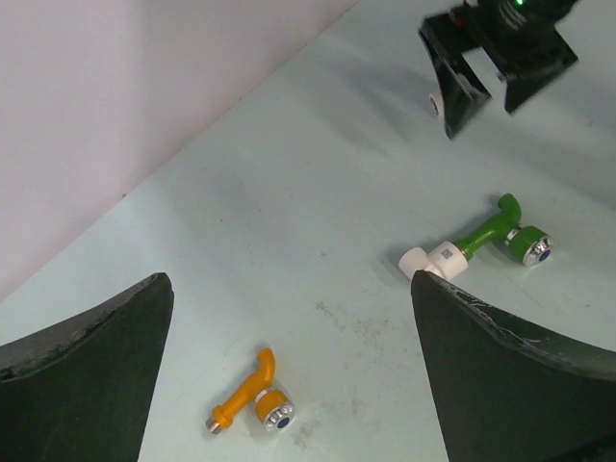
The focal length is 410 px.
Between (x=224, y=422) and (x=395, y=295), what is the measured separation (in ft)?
0.793

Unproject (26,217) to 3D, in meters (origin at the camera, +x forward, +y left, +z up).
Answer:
(0.683, 0.480, 0.024)

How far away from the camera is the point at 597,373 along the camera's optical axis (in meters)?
0.063

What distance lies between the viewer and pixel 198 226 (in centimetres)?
65.4

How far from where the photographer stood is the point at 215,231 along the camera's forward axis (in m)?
0.637

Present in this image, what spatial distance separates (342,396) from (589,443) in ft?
1.367

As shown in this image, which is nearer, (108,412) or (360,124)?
(108,412)

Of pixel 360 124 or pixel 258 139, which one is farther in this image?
pixel 258 139

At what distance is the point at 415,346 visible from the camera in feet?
1.483

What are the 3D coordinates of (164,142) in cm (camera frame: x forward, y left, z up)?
(75.2, 26.6, 16.2)

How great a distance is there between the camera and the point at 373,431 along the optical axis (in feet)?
1.391

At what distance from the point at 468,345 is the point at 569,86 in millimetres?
582

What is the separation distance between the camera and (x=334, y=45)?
765mm

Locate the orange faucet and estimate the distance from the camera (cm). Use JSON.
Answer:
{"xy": [254, 393], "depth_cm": 46.4}

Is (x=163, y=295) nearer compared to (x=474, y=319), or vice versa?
(x=474, y=319)

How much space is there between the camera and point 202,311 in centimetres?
57.1

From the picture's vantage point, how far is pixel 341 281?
0.521m

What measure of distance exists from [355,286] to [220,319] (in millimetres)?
188
